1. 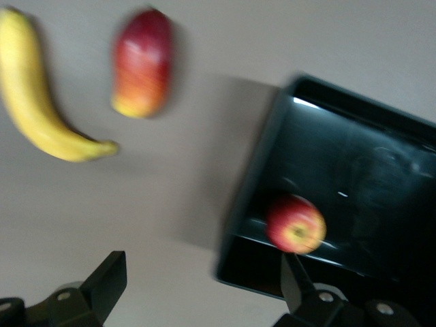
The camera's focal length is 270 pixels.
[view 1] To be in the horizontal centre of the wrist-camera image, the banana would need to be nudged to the right.
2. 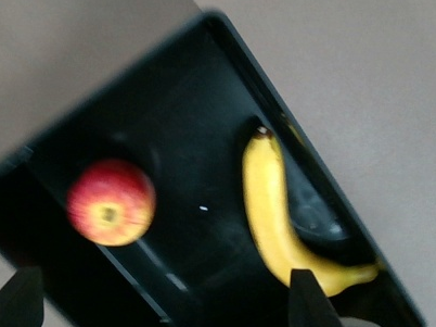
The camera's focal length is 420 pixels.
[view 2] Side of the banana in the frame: right.
